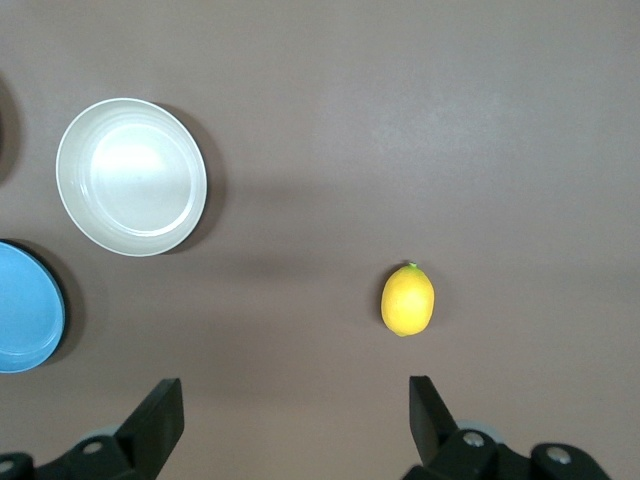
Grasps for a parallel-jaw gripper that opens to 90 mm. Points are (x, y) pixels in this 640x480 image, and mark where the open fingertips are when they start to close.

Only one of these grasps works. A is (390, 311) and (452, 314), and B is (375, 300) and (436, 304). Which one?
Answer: B

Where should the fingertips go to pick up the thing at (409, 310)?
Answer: [[374, 294], [438, 303]]

